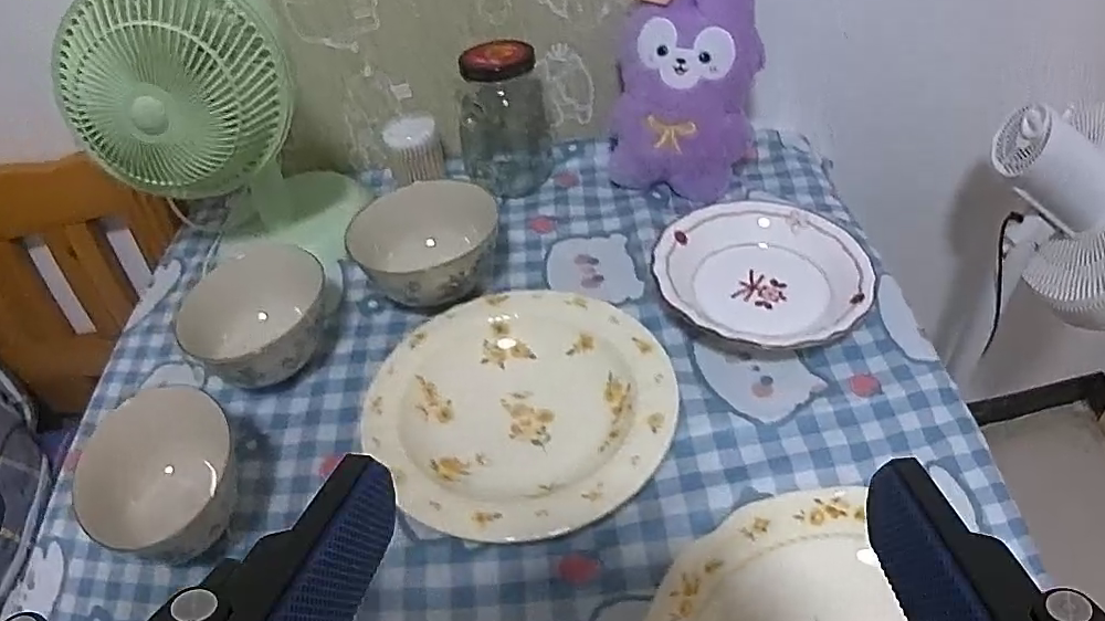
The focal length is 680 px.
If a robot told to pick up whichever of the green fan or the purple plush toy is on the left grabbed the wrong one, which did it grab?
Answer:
The purple plush toy
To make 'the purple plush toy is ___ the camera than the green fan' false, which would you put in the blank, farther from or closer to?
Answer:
Closer to
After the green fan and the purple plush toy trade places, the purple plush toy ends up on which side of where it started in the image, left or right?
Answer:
Left
